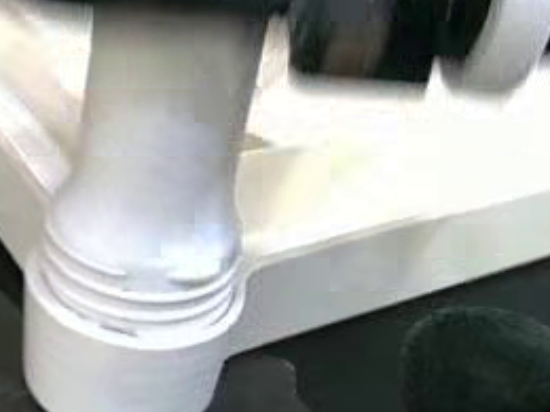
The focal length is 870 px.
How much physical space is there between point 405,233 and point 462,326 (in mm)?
172

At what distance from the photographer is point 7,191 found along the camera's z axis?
0.248 m

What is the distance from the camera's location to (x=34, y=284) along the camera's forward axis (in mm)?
195

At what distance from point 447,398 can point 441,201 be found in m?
0.189

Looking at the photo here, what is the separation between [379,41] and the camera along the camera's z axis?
14.0cm

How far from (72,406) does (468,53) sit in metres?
0.121

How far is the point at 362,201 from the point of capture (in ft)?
0.872

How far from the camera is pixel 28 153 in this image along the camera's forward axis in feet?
0.794

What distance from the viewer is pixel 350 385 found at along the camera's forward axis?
248mm

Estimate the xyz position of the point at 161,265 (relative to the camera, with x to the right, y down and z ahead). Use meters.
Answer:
(-0.024, 0.013, 0.185)

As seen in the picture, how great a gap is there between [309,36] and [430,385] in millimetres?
63

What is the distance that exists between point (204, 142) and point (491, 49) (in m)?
0.059

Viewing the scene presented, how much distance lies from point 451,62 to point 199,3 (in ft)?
0.137

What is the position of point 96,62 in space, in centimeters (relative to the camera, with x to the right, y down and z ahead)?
(-3.5, -2.8, 16.8)

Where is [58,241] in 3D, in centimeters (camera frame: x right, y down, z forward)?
(-4.8, 0.8, 18.8)

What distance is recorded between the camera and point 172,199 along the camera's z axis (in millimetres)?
179

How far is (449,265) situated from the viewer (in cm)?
29.5

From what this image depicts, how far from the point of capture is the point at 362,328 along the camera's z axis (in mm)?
271
